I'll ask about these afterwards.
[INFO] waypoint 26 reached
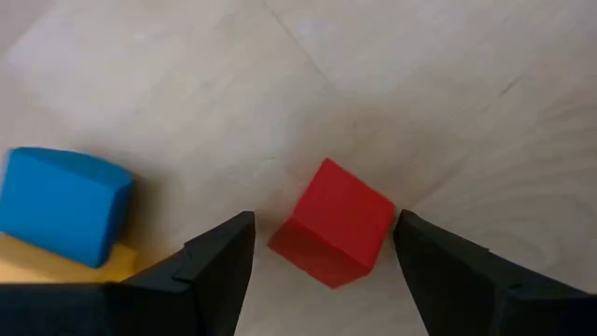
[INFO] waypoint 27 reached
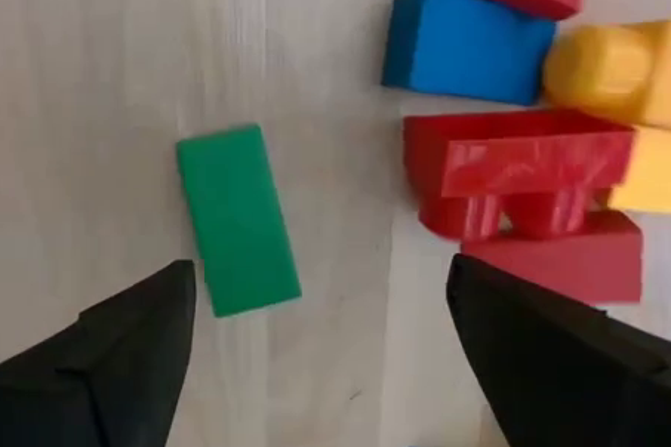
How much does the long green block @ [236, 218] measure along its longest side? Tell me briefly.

Best guess, 5.9 centimeters.

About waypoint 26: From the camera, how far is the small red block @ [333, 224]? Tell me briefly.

9.5 centimeters, roughly.

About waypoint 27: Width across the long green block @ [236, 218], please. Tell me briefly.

Probably around 2.8 centimeters.

